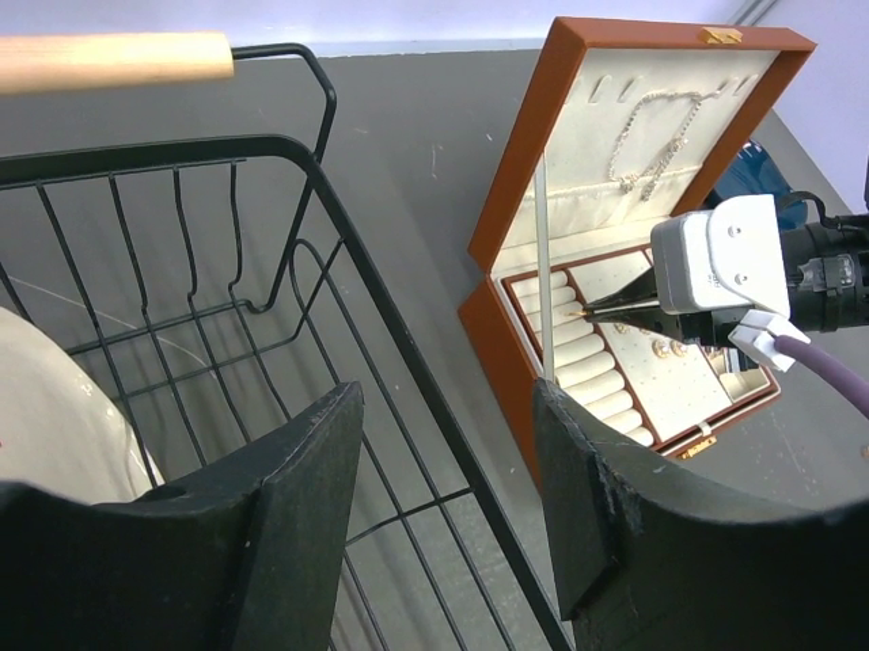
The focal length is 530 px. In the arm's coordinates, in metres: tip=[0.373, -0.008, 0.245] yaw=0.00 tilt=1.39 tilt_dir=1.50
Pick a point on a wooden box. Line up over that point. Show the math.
Wooden box: pixel (638, 111)
Where the gripper would land: (331, 519)
Gap right in the image ~ 0.158 m
Gap up in the image ~ 0.246 m
Image right, in the arm's axes = (cos(yaw), sin(yaw)) = (cos(0.00), sin(0.00)) = (1.000, 0.000)
Image up, in the arm's axes = (-sin(yaw), cos(yaw)) = (0.000, 1.000)
Move = gap right * image right + gap up * image up = 0.158 * (1.000, 0.000) + 0.246 * (0.000, 1.000) = (0.158, 0.246) m
Target = tip + move = (0.373, -0.008) + (0.158, 0.246) = (0.531, 0.238) m
Length of the move = sqrt(0.158**2 + 0.246**2) = 0.292 m
Lined up before moving (within 0.02 m)? 0.292 >= 0.02, so no
